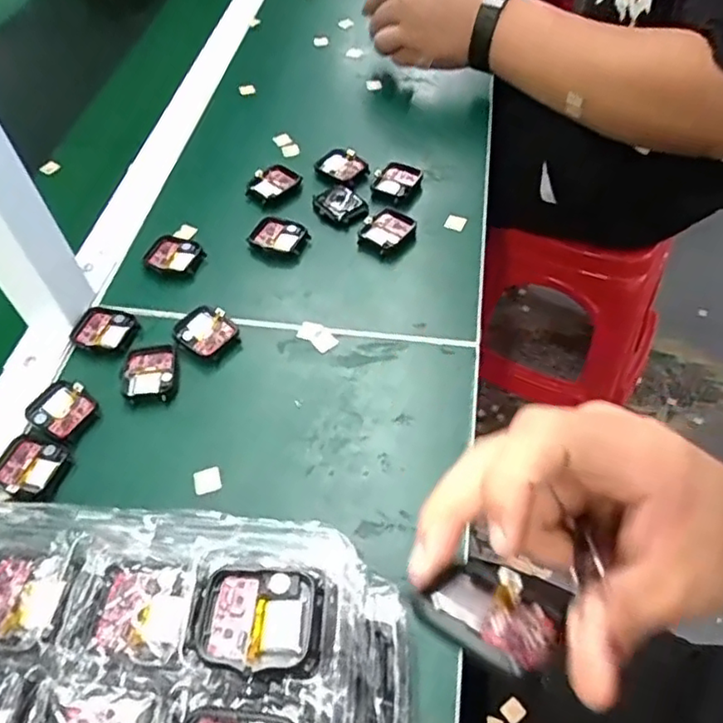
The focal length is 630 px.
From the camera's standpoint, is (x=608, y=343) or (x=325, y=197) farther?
(x=608, y=343)

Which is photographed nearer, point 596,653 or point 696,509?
point 596,653

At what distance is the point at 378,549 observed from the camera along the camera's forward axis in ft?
1.22

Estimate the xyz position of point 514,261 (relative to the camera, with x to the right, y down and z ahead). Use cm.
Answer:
(24.8, -16.4, 102.7)

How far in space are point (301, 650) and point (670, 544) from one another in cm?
13.4

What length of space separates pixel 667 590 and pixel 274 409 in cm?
27.4

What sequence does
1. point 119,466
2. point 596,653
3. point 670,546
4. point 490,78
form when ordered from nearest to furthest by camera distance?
point 596,653, point 670,546, point 119,466, point 490,78

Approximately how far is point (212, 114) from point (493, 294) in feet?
1.98

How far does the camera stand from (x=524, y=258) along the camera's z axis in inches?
40.06

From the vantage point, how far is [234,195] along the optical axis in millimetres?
567

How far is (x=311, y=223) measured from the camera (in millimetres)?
531

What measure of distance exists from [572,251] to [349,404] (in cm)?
68.1

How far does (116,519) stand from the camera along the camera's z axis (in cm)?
27.5

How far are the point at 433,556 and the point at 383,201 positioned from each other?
38.8 cm

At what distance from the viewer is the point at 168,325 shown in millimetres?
465

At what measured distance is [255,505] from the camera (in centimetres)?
39.0

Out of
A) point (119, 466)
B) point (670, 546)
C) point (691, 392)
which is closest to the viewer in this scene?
point (670, 546)

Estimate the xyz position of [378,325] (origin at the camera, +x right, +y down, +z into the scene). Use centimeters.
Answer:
(1.3, -2.7, 46.7)

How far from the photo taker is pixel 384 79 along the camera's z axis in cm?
69.1

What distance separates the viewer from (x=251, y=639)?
0.782ft

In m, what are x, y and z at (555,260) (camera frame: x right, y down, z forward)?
(0.307, -0.161, 1.000)

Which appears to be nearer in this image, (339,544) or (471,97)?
(339,544)

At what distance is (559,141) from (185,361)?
24.61 inches
